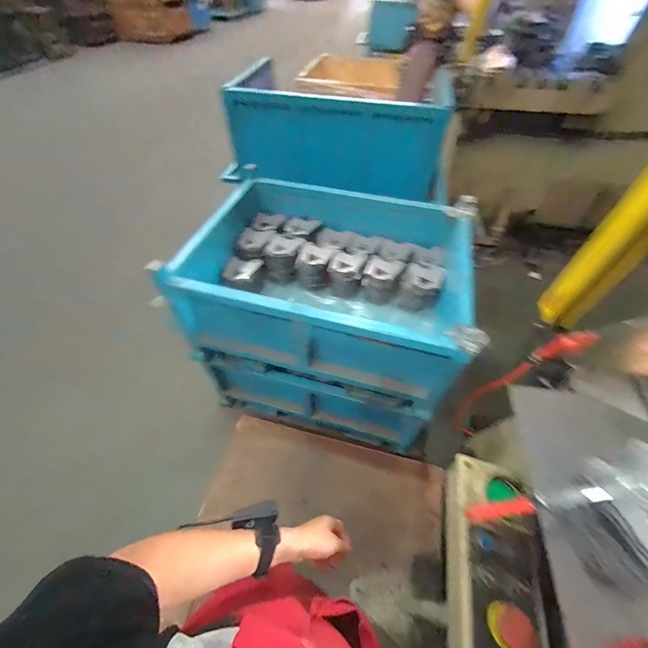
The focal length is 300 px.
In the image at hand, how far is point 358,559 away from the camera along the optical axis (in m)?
1.074

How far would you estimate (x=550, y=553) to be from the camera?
19.15 inches

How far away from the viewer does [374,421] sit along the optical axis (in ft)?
4.532

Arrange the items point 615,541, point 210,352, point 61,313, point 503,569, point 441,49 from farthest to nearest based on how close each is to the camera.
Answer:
point 441,49 > point 210,352 > point 61,313 > point 503,569 > point 615,541

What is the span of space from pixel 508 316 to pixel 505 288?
0.675 feet

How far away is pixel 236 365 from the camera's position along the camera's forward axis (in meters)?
1.259

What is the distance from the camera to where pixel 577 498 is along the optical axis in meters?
0.406

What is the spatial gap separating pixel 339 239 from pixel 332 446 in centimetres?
87.2

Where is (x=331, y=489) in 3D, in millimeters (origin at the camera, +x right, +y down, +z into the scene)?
(27, 651, 1192)

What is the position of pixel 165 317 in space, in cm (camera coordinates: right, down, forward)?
(-51.3, -2.1, 98.7)

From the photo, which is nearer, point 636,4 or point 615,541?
point 615,541

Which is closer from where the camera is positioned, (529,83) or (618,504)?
(618,504)

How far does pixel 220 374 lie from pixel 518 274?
2060 mm

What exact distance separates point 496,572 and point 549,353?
49.4cm

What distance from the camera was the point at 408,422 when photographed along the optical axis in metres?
1.373

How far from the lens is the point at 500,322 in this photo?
2.210 metres

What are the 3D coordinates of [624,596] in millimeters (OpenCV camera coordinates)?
(413, 375, 418)

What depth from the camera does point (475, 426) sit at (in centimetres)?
134.6

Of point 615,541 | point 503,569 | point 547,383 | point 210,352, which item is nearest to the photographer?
point 615,541

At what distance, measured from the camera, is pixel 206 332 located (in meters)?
1.101

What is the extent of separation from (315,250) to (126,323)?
698 mm

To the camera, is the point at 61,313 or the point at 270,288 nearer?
the point at 61,313

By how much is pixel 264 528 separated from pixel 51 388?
68.5 centimetres
